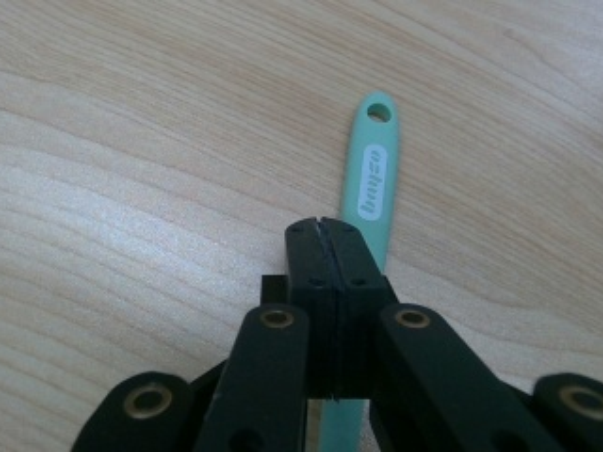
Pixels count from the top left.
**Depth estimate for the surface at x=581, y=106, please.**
5.7 inches

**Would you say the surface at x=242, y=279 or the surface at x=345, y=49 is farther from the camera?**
the surface at x=345, y=49

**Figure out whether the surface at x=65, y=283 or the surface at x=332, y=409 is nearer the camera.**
the surface at x=332, y=409

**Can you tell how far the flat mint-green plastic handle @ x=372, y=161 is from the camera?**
4.9 inches

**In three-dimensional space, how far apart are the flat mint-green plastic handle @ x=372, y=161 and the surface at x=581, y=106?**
3.2 inches

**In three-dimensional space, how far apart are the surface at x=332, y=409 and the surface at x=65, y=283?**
3.1 inches

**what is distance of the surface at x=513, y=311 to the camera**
4.7 inches

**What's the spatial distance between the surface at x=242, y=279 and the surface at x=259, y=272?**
0.2 inches

